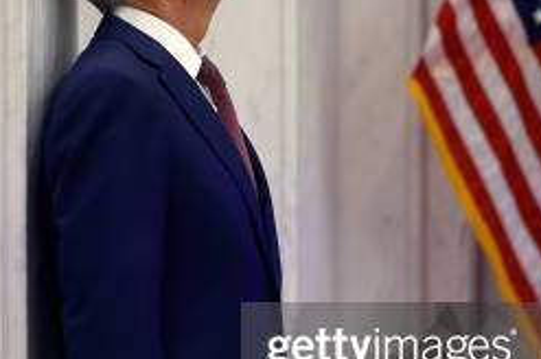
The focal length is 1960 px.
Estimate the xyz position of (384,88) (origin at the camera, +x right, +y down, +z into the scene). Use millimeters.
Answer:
(411, -329, 7158)

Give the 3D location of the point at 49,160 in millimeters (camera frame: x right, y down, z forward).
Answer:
(-354, -30, 3124)

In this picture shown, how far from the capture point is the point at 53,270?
10.8 ft

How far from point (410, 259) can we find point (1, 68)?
4188 millimetres

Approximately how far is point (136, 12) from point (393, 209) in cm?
398

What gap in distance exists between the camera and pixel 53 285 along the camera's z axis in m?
3.32

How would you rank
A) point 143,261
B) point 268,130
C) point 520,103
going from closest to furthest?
point 143,261
point 268,130
point 520,103

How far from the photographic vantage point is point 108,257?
2.92 m

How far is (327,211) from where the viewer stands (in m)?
6.89

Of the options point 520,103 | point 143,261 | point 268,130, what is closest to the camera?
point 143,261

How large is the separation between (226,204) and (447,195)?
14.0ft

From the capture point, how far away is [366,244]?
7.15 m

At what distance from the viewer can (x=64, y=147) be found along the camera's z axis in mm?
3045

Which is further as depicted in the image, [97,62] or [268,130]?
[268,130]

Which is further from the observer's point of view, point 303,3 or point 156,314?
point 303,3

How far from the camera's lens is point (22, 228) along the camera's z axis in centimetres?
317

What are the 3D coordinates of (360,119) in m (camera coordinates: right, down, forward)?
(0.33, -0.22, 7.20)

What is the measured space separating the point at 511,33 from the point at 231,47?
1598 mm

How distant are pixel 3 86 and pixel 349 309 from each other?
13.3 feet

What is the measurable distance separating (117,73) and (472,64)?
379 cm

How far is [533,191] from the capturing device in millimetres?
6760

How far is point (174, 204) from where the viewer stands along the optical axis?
10.0 ft

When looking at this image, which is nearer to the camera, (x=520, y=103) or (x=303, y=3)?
(x=303, y=3)
